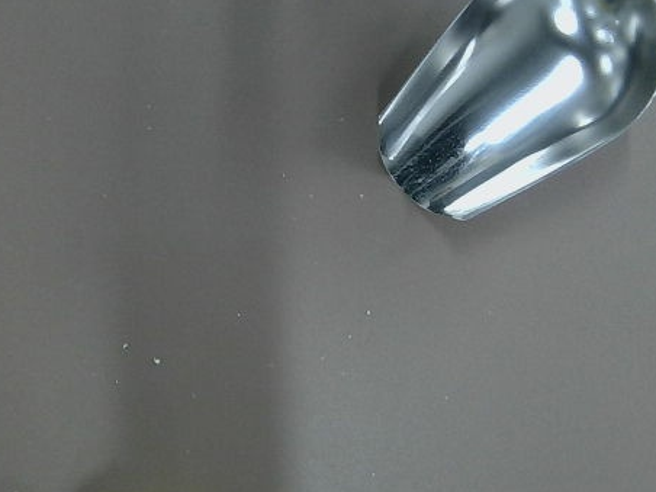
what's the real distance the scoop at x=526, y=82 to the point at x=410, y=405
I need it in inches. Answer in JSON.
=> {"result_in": 7.2}
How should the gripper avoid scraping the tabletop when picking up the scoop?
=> Lift it straight up before moving it sideways, so its front edge doesn't drag.
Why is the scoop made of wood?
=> It's not wood; it's shiny metal.
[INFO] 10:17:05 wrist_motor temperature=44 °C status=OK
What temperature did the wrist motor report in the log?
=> The wrist motor reported 44 °C.
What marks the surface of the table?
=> It is dotted with small, pale specks scattered here and there.
